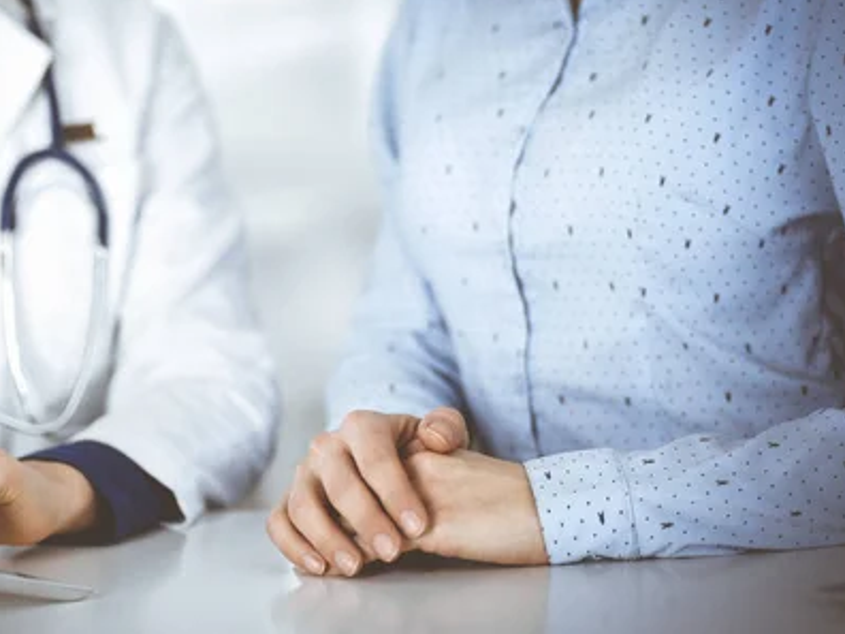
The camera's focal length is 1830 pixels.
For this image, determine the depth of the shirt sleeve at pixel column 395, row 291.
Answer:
122.6 cm
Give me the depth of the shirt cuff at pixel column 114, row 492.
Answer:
108.7 cm
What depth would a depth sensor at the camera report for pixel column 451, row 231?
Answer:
116.8 cm
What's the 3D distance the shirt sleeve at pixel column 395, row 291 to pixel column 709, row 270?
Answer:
23.0 cm
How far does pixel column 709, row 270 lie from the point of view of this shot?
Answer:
107.2 cm
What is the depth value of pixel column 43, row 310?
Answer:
114.0 cm
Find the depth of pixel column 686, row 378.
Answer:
109.8 cm
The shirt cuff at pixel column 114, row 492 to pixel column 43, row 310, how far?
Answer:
12.8 cm
